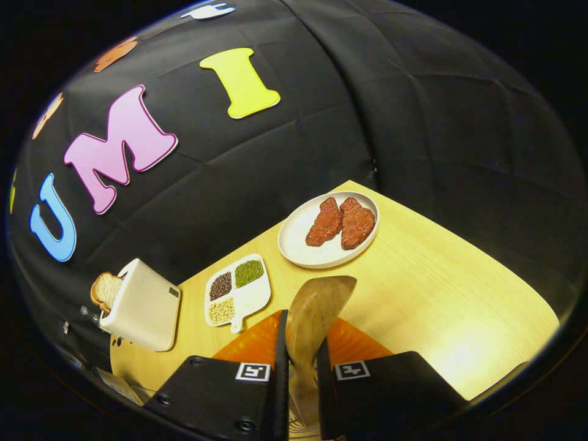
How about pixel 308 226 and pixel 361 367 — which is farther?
pixel 308 226

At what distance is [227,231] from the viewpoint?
0.576 meters

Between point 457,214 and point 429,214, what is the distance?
12.8cm

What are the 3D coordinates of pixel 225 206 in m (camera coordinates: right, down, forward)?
(-0.200, -0.046, 0.548)

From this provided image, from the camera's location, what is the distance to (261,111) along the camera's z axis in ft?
1.609

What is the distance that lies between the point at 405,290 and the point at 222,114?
0.616 metres

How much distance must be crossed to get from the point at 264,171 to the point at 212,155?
0.162m

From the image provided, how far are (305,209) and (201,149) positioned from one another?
1.118 ft

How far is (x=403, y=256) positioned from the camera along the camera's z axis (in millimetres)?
260

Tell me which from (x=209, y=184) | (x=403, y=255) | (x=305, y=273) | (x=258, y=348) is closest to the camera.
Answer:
(x=258, y=348)

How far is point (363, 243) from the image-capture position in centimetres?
28.9

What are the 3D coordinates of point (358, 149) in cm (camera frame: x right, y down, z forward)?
(24.2, -31.1, 67.6)

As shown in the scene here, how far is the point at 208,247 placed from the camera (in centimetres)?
56.3

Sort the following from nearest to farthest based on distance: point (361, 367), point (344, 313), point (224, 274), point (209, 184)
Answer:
1. point (361, 367)
2. point (344, 313)
3. point (224, 274)
4. point (209, 184)

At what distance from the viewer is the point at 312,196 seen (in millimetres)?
663

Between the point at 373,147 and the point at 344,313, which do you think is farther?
the point at 373,147

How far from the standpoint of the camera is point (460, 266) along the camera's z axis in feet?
0.640

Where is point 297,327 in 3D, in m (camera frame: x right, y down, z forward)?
(0.001, 0.062, 0.085)

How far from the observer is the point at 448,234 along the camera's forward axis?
0.247 meters

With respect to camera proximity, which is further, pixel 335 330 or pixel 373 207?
pixel 373 207

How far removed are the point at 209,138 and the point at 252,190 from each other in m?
0.218

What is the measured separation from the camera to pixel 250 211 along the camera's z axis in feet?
1.928

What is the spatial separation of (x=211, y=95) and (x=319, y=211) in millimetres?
489
